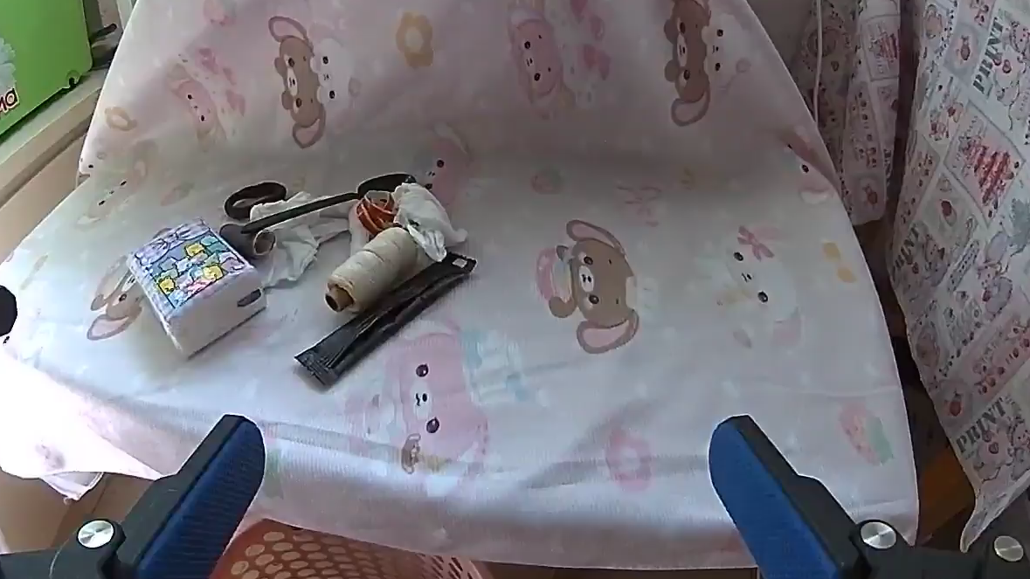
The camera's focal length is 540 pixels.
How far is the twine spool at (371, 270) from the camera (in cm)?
27.0
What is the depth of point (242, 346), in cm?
24.0
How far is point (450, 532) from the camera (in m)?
0.19
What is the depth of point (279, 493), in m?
0.20
